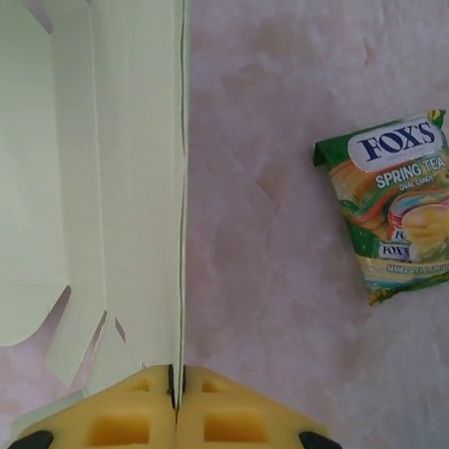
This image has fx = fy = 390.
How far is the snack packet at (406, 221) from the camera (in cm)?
32.9
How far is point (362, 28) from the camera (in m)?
0.361
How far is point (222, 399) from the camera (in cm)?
7.3
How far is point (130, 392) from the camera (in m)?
0.077
